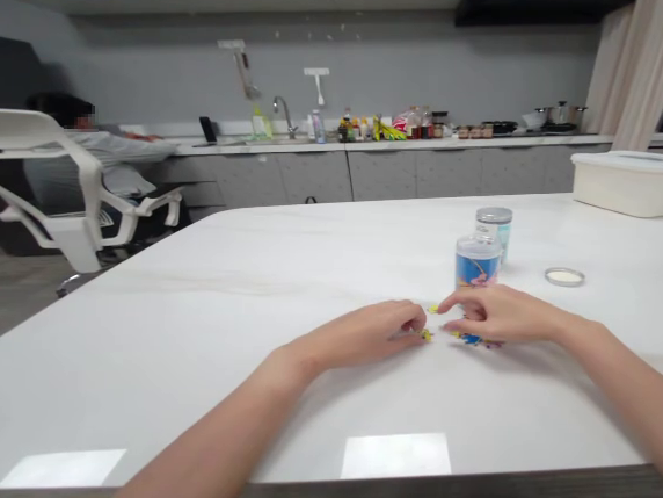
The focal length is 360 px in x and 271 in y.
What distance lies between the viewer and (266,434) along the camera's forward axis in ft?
0.896

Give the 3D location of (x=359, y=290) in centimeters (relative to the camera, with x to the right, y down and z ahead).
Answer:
(4.2, 7.8, 51.1)

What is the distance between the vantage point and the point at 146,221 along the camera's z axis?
2092 mm

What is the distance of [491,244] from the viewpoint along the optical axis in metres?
0.405

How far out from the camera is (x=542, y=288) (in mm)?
460

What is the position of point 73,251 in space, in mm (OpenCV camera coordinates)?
(-1155, 19, 1997)

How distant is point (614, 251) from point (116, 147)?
2.363 meters

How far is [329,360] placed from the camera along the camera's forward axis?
1.068 feet

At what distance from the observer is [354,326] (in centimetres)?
35.0

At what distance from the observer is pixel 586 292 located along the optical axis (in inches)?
17.09

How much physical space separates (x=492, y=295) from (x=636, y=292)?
10.29 inches

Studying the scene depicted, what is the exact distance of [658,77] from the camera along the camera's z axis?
1551mm

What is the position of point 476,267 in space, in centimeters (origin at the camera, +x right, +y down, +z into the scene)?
(16.9, 2.8, 39.5)

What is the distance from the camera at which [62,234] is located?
1.945 meters
